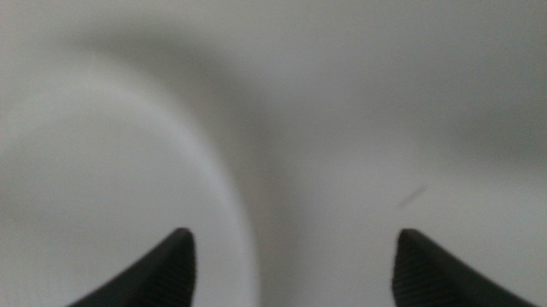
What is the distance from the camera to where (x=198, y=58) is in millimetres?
195

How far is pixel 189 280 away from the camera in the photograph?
0.110 metres

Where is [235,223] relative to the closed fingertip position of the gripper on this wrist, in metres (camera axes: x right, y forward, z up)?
(-0.025, 0.073, -0.003)

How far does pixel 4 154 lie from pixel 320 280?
18.7cm

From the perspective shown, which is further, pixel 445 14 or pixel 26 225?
pixel 26 225

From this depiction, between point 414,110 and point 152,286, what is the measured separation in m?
0.137

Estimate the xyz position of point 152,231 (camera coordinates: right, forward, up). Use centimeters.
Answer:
(-6.2, 19.9, -4.1)

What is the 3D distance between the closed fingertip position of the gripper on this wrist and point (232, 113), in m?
0.094

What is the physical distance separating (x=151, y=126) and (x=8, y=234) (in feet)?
0.355

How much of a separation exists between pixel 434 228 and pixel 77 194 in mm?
180

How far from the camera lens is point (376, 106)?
0.178 metres

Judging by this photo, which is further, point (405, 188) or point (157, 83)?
point (157, 83)

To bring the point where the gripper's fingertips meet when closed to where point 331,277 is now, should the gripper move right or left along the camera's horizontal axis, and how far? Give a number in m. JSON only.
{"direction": "right", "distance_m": 0.021}

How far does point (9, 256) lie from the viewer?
0.722ft

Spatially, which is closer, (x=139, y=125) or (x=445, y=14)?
(x=445, y=14)

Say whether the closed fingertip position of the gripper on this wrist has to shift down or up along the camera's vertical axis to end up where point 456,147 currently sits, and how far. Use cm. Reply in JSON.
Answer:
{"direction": "up", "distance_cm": 3.4}

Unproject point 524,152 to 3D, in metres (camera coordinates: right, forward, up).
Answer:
(0.106, 0.165, 0.000)

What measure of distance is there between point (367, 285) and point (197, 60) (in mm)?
137

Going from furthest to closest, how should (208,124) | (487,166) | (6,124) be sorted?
(6,124)
(208,124)
(487,166)

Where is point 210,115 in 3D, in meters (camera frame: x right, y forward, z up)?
(-0.032, 0.196, 0.019)

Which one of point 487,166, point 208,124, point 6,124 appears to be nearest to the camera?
point 487,166

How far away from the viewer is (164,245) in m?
0.100

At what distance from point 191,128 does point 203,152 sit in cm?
1.4

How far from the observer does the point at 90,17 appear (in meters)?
0.208

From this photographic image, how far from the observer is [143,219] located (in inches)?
7.86

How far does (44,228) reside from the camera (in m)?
0.213

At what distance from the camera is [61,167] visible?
0.686 ft
